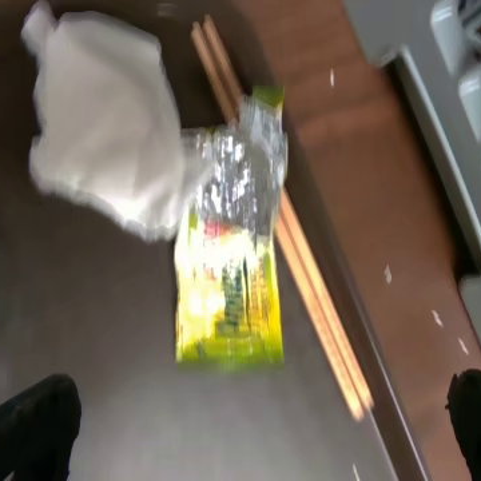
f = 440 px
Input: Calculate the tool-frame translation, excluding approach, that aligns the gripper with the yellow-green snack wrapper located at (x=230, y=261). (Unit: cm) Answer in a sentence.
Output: To center the yellow-green snack wrapper located at (x=230, y=261) on the tool axis, the gripper moves 2 centimeters left and 4 centimeters down.
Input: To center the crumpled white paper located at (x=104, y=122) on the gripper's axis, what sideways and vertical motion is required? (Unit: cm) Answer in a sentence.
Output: The sideways and vertical offset from the gripper's axis to the crumpled white paper located at (x=104, y=122) is 8 centimeters left and 3 centimeters up.
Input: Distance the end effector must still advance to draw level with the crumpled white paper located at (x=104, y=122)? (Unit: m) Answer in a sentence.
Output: The forward distance from the fingertips along the tool axis to the crumpled white paper located at (x=104, y=122) is 0.14 meters.
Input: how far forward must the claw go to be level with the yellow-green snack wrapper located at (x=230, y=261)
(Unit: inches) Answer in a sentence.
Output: In the pointing direction, the distance still to close between the jaws and the yellow-green snack wrapper located at (x=230, y=261) is 5 inches.
